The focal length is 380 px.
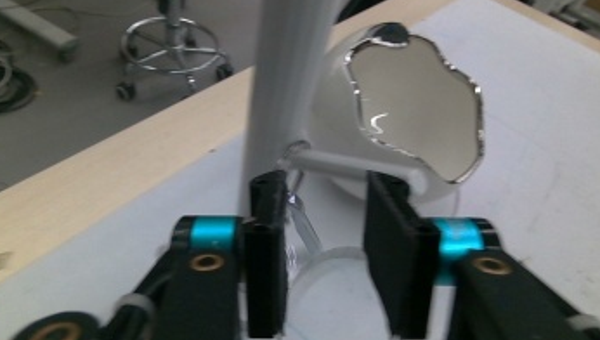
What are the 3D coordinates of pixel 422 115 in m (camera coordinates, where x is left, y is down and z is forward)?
(-0.097, -0.043, 0.306)

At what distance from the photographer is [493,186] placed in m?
0.354

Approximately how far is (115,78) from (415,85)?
1262 millimetres

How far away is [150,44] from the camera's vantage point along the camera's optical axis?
1388 millimetres

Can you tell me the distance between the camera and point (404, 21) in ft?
1.878

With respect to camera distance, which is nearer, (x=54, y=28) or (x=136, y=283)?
(x=136, y=283)

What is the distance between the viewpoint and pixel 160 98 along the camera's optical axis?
1.281 metres

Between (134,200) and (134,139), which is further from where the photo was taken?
(134,139)

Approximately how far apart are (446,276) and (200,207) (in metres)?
0.220

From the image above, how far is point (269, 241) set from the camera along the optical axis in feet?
0.247

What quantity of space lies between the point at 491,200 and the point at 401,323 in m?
0.300

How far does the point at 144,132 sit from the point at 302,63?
262mm

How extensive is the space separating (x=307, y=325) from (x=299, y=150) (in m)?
0.152

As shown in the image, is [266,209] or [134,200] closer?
[266,209]

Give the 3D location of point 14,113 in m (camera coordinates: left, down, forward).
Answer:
(0.868, -0.172, 1.120)

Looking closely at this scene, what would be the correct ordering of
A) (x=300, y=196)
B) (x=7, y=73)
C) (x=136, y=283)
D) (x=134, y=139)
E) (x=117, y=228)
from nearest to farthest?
(x=136, y=283)
(x=117, y=228)
(x=300, y=196)
(x=134, y=139)
(x=7, y=73)

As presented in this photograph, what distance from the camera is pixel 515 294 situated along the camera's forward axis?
0.203 ft

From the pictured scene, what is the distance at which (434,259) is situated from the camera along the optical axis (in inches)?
3.00

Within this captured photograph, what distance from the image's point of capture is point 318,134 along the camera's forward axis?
25.1 cm

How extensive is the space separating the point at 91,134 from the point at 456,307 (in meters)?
1.258

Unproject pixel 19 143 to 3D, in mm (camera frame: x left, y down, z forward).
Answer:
(808, -78, 1058)

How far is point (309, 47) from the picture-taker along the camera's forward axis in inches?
4.14

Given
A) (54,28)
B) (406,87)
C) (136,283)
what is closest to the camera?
(136,283)
